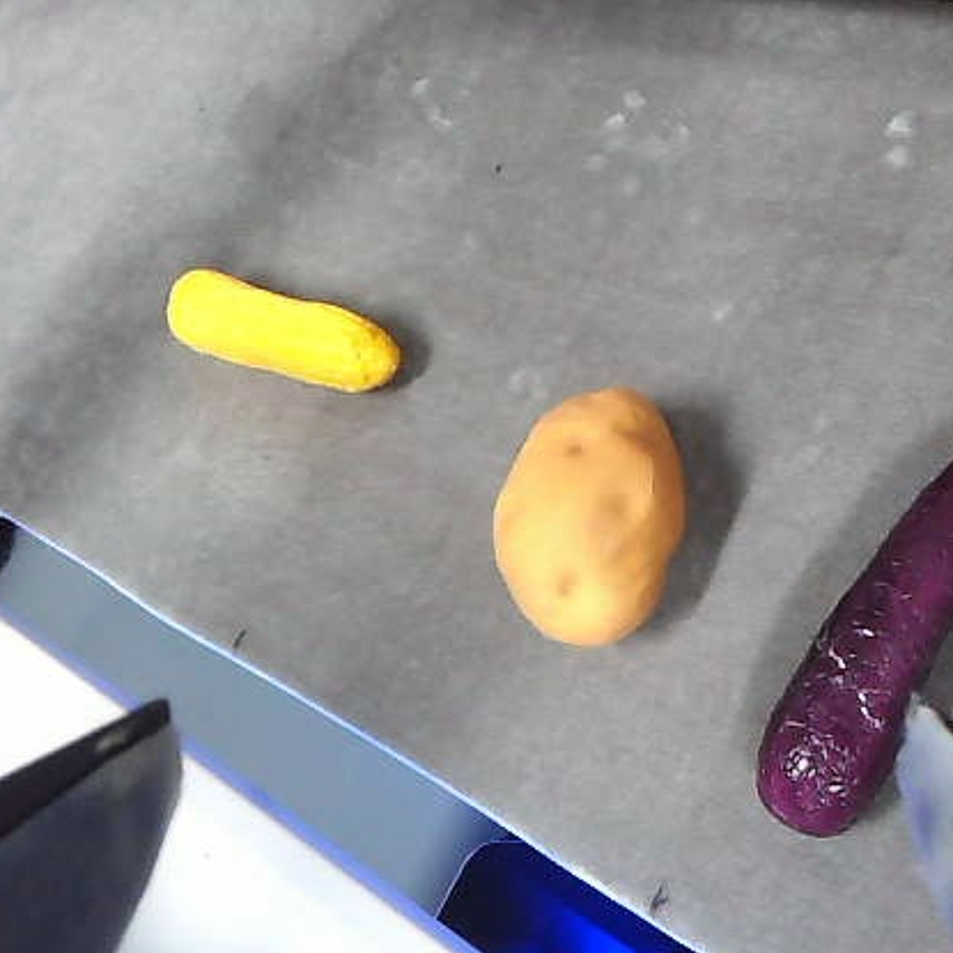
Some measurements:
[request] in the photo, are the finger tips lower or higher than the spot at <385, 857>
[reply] Higher
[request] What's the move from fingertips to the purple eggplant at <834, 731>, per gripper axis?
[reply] Right: 87mm; down: 96mm; forward: 151mm
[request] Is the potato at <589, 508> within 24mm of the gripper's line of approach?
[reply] No
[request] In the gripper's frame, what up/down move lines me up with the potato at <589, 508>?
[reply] Down: 46mm
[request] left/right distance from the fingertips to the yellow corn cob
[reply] Left: 103mm
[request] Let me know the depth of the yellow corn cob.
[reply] 457mm
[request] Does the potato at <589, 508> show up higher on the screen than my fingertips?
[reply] Yes
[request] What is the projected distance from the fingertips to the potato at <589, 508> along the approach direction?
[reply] 208mm
